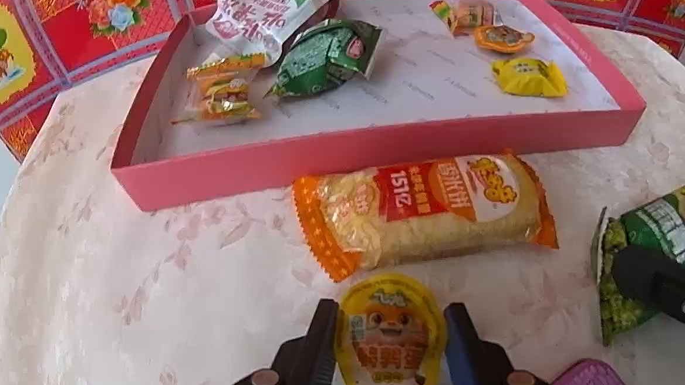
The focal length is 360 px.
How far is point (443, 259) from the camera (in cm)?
14.1
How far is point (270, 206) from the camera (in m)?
0.154
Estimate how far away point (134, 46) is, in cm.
22.8
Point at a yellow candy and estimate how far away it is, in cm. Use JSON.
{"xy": [525, 76], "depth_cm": 19.2}
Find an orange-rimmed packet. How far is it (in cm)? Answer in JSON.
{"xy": [368, 219], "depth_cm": 13.1}
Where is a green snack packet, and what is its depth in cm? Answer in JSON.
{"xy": [336, 49], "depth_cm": 16.6}
